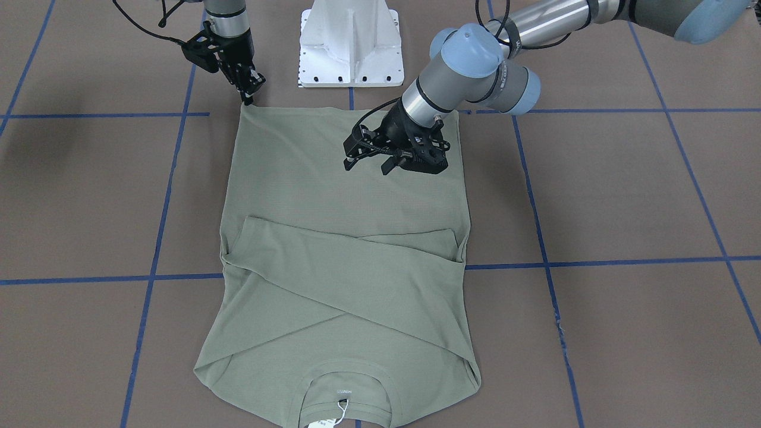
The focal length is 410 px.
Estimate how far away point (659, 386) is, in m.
0.77
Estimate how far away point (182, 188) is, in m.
0.89
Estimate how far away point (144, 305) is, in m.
0.79
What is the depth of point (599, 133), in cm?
101.1
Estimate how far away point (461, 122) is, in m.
1.00
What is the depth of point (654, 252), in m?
0.88
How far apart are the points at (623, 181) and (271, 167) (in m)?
0.81
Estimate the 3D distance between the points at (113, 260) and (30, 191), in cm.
26.8
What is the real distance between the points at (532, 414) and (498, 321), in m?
0.17
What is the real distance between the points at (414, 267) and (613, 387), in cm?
42.7
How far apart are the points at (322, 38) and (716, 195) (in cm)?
101.5
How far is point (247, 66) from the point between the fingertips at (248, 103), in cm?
12.4
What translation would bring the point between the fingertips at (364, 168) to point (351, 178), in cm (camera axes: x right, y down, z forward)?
-3.6, 0.8, 12.7
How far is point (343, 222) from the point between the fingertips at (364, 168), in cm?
14.4
